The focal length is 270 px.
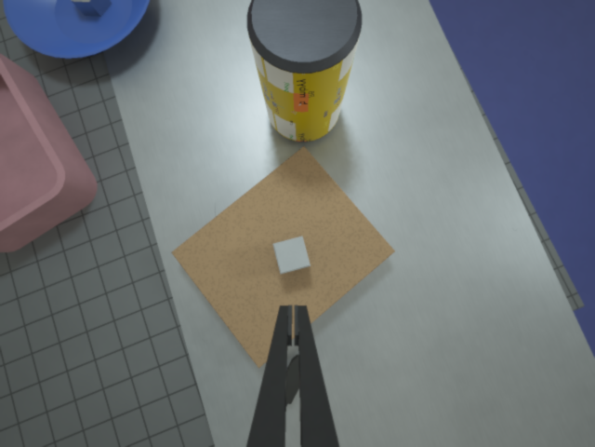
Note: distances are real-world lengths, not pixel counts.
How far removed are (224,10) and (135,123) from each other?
0.513ft

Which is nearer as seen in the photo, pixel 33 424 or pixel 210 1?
pixel 33 424

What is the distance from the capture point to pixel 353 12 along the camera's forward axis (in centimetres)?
16.6

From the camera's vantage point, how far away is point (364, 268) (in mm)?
232

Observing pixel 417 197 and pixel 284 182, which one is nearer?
pixel 284 182

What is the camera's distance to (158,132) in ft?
0.903

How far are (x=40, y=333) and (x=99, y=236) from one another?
10.5 centimetres

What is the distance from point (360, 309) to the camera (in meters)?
0.250

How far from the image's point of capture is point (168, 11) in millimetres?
292

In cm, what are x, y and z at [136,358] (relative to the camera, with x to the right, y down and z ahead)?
(-15.1, 12.7, 25.0)

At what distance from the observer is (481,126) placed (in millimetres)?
270

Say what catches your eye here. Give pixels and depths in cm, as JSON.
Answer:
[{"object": "can", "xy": [303, 60], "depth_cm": 16.2}, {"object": "box", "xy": [249, 260], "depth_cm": 23.4}, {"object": "plate", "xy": [71, 25], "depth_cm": 28.7}, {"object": "block", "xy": [291, 254], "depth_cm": 21.0}]

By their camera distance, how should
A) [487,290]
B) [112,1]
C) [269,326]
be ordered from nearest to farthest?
1. [269,326]
2. [487,290]
3. [112,1]

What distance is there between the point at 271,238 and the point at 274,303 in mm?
55

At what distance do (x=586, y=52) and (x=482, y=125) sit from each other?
4.206 ft

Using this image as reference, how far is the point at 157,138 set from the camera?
27.4cm

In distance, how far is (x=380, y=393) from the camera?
241 millimetres

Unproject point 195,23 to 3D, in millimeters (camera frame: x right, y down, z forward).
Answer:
(-111, -217, 289)
